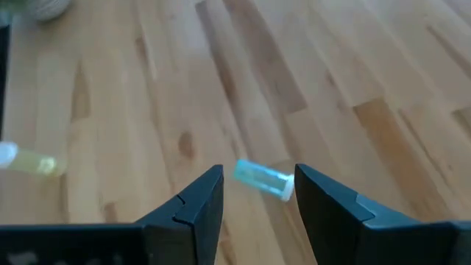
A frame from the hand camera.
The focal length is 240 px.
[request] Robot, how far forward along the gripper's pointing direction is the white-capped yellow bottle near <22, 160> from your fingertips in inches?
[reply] 5.5 in.
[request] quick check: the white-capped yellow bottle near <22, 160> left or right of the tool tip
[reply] Left.
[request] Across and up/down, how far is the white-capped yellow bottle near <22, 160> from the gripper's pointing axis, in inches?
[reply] Left 10.1 in, down 2.6 in.
